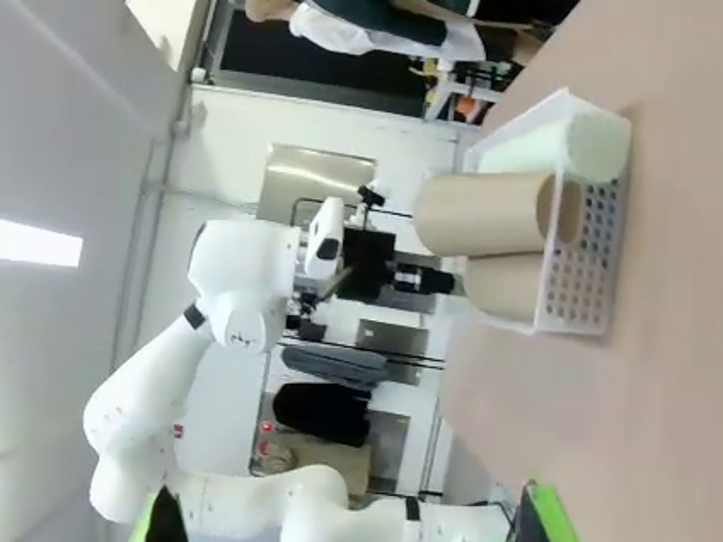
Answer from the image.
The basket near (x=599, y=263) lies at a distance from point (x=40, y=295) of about 9.7 feet.
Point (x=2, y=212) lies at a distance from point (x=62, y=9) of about 3.1 feet.
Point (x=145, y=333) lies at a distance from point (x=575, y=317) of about 14.0 feet.
